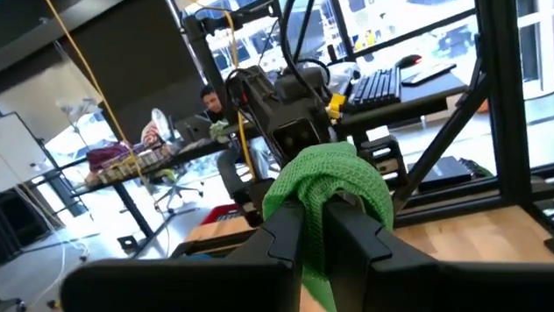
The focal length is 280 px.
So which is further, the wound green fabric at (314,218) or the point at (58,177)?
The point at (58,177).
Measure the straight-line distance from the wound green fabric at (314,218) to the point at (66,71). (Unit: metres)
4.311m.
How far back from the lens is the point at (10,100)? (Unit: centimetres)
361.2cm.
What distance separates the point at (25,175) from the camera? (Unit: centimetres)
359.9cm.
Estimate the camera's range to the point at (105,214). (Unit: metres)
3.741m.
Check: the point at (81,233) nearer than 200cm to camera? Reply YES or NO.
NO.
